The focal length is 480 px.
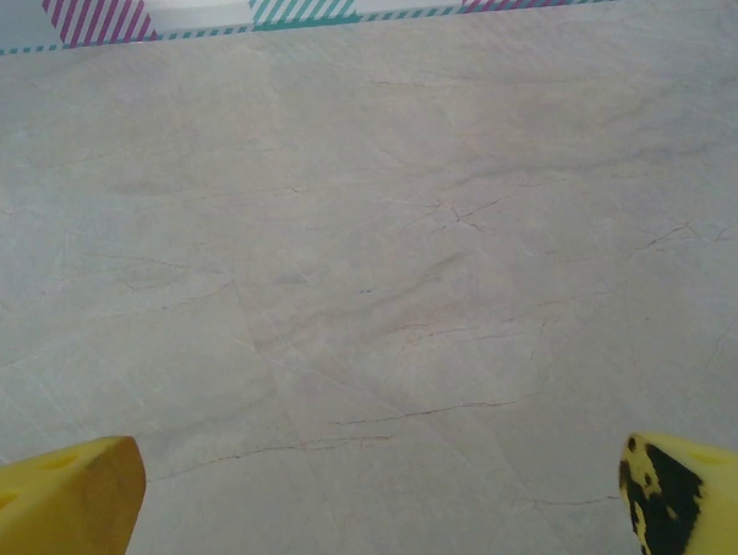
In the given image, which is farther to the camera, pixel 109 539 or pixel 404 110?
pixel 404 110

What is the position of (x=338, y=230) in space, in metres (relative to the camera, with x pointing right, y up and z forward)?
(-0.015, 0.022, 0.231)

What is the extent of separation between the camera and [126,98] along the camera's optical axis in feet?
1.096

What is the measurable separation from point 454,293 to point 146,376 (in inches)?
5.07

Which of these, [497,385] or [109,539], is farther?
[497,385]

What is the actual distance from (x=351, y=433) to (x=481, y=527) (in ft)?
0.167

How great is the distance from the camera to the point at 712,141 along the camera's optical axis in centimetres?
24.6

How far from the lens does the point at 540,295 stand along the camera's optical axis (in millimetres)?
196

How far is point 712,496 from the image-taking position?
69mm

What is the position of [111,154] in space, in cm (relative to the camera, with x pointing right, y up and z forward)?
(-15.6, 7.4, 29.1)

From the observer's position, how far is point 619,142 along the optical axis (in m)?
0.252

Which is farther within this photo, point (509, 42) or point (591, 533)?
point (509, 42)

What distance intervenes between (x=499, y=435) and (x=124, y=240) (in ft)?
0.652

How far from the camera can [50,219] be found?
258 millimetres

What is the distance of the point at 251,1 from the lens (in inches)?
15.57

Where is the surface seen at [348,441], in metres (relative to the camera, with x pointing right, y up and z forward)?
(-0.007, -0.057, 0.166)

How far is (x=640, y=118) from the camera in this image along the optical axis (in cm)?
26.3

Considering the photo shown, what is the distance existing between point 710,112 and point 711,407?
184 millimetres

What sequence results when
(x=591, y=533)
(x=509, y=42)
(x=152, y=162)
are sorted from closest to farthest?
(x=591, y=533)
(x=152, y=162)
(x=509, y=42)

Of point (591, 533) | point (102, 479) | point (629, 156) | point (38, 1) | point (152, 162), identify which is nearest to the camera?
point (102, 479)

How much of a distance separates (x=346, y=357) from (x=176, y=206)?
134 mm

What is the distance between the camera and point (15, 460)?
0.173m

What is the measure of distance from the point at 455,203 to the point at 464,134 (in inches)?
2.29
